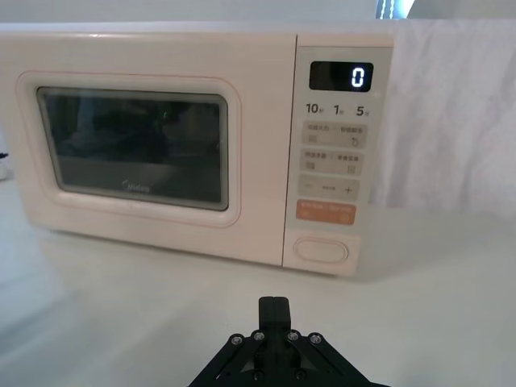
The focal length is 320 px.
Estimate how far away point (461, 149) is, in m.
0.56
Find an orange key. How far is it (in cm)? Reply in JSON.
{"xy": [326, 213], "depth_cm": 32.0}
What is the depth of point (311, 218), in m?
0.33
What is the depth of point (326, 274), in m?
0.37
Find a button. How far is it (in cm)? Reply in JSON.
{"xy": [322, 249], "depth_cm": 33.7}
